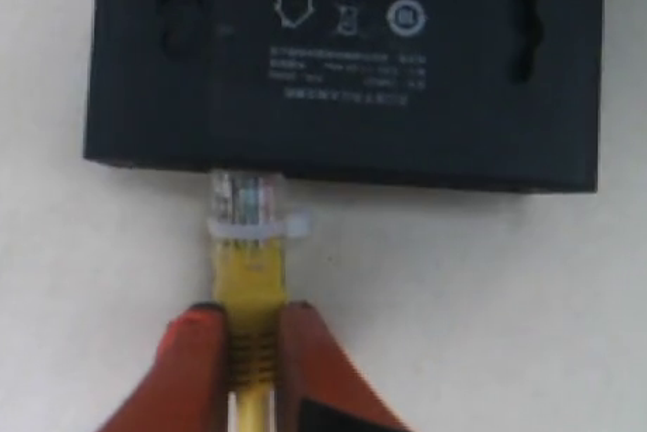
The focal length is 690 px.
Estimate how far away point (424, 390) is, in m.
0.13
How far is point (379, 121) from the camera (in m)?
0.11
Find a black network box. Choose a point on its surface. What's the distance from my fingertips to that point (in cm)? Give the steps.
Where the fingertips would meet: at (254, 353), depth: about 12.0 cm
Black network box: at (380, 23), depth: about 10.6 cm
Forward = object depth - fingertip depth = 10.6 - 12.0 = -1.4 cm
Right of the fingertips: about 1.9 cm
Down from the fingertips: about -5.4 cm
Distance = sqrt(forward^2 + right^2 + down^2) = sqrt((-1.4)^2 + 1.9^2 + (-5.4)^2) = 5.9 cm
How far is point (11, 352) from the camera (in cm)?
12.8
